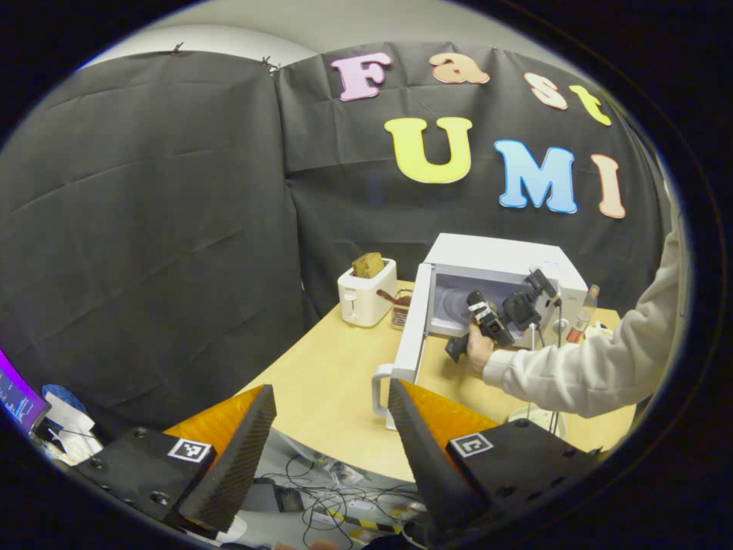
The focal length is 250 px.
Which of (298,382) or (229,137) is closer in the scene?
(298,382)

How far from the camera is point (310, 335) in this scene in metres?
0.75

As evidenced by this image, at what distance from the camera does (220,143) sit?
2.271ft

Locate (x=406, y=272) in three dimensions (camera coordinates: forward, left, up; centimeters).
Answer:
(110.9, -18.5, 1.4)

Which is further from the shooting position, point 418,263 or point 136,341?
point 418,263

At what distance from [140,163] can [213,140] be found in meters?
0.31

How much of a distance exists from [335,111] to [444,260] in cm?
89.5

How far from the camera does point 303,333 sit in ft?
4.06

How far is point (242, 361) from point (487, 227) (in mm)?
1247

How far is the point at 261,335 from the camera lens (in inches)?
39.30

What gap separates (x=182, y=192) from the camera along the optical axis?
2.016ft

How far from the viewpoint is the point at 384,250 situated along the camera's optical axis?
1.10 meters

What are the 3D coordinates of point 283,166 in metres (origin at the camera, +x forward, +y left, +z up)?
(0.990, 0.367, 0.581)

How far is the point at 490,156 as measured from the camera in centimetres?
78.5

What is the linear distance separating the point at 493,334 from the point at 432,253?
0.35 meters

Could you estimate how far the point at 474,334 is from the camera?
1.382ft

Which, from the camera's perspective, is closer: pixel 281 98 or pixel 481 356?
pixel 481 356

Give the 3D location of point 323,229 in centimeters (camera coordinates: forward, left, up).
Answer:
(112.9, 20.1, 24.7)

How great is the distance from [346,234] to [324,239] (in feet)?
0.38

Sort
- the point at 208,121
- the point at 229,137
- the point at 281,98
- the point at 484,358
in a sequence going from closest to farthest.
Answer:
the point at 484,358, the point at 208,121, the point at 229,137, the point at 281,98

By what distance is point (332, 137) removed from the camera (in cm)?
92.5

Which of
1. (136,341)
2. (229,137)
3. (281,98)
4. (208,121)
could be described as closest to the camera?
(136,341)

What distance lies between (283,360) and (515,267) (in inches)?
27.56
